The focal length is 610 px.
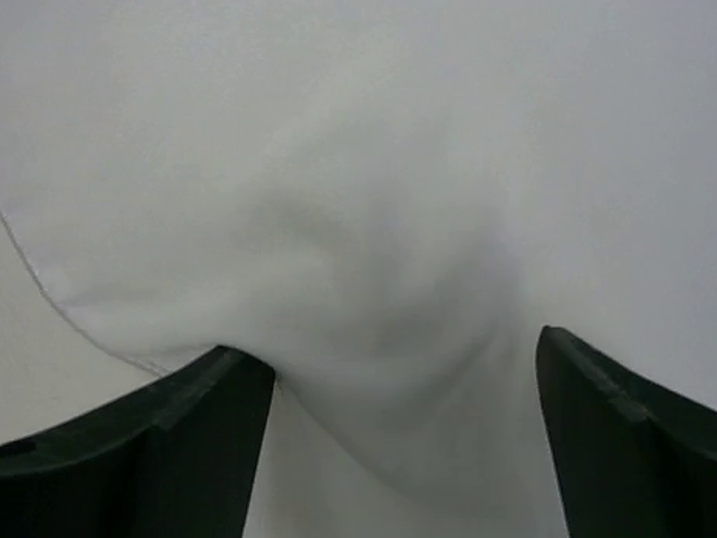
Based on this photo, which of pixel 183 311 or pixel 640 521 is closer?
pixel 640 521

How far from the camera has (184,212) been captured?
0.490 feet

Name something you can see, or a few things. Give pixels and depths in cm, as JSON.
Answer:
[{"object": "pillow", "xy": [379, 116], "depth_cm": 15.2}]

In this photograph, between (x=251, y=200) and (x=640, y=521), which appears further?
(x=251, y=200)

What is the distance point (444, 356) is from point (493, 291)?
22mm

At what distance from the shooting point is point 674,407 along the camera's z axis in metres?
0.087

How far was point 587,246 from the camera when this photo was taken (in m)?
0.168

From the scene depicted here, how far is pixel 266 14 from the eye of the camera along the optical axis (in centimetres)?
15.1

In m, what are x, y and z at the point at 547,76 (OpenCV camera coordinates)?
(0.052, -0.053, 0.162)

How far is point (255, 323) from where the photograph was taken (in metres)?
0.150

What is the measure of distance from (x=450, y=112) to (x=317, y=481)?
0.110 metres

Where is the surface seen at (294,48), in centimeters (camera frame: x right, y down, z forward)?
(-1.6, -5.5, 15.1)

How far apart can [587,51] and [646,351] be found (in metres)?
0.089

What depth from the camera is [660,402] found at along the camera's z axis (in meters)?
0.089

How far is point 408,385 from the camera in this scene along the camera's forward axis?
161mm

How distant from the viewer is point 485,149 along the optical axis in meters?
0.158

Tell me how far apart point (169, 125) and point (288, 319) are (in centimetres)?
5.5
